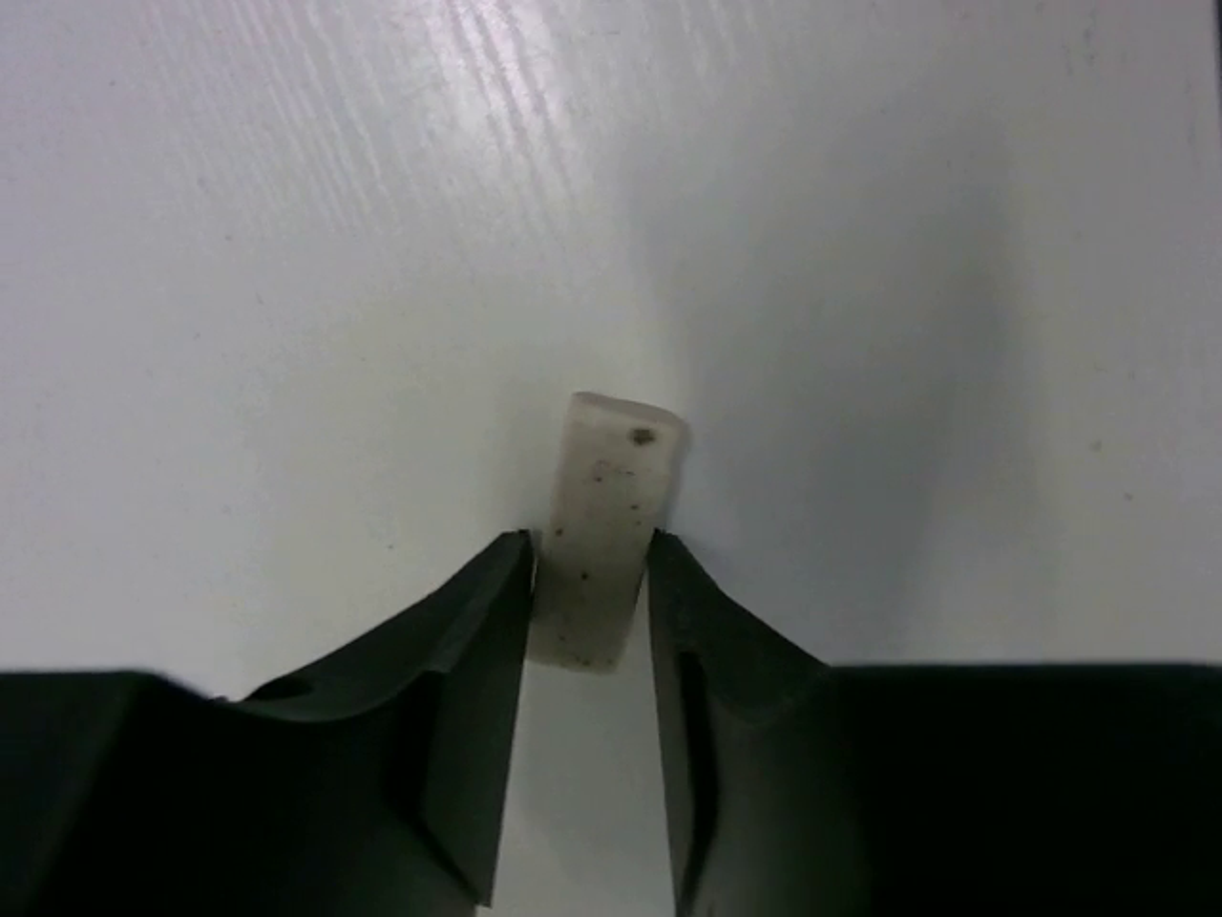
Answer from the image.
Report the point-to-point distance between the white tabletop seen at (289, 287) and the small beige block eraser seen at (615, 501). (in centimeters) Format: JSON
Answer: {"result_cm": 7}
For a 4 cm opening, is the small beige block eraser narrow enough? Format: JSON
Answer: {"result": true}
What's the depth to the white tabletop? (in centimeters) Format: JSON
Answer: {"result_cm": 14}
What distance separates the small beige block eraser from the camera? (in centimeters) Format: JSON
Answer: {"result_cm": 14}
